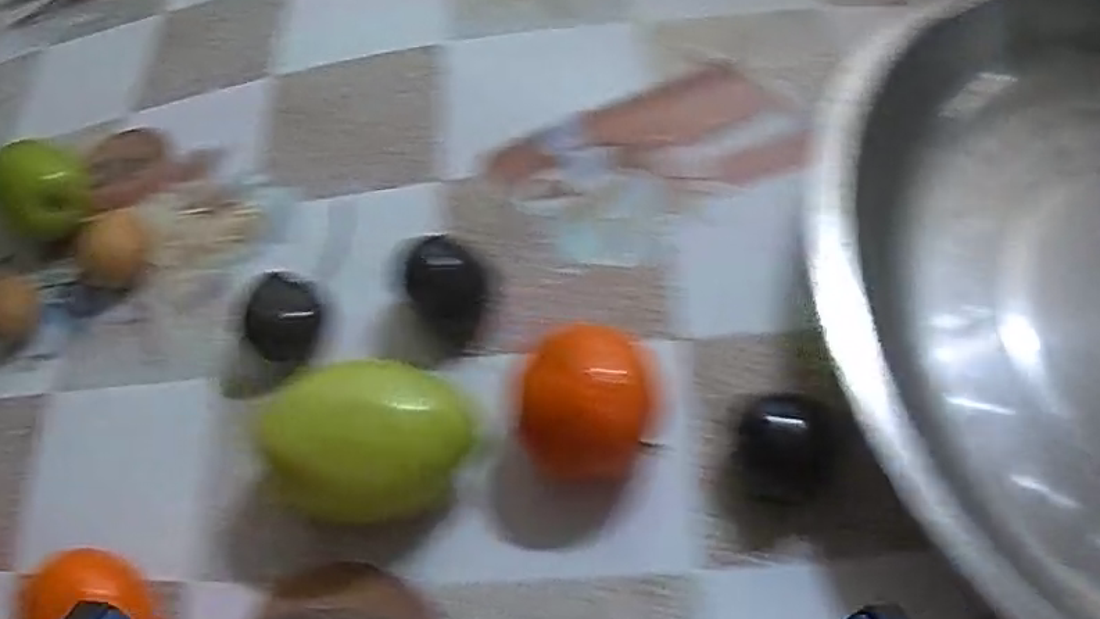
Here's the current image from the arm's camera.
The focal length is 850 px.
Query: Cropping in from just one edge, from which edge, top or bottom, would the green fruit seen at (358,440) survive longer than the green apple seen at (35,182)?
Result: top
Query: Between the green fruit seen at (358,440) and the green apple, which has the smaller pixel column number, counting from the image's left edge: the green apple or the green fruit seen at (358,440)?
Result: the green apple
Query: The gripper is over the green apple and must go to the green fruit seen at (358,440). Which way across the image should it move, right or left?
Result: right
